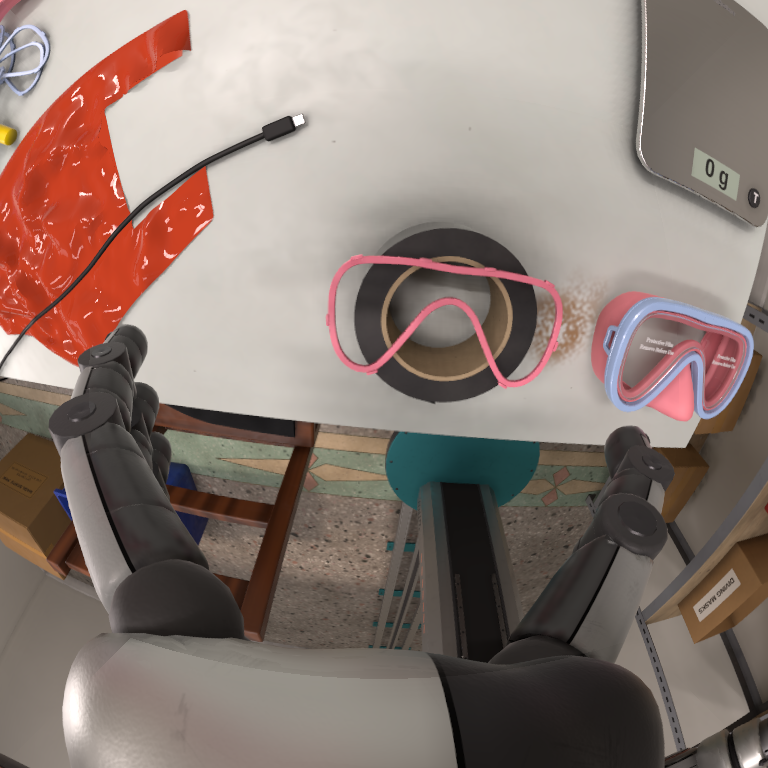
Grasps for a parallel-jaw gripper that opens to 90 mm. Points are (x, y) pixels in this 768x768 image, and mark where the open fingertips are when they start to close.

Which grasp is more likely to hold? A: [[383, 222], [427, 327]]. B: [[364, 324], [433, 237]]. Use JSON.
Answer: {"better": "A", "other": "too_narrow"}

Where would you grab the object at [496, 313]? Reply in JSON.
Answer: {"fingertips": [[398, 220], [439, 309]]}

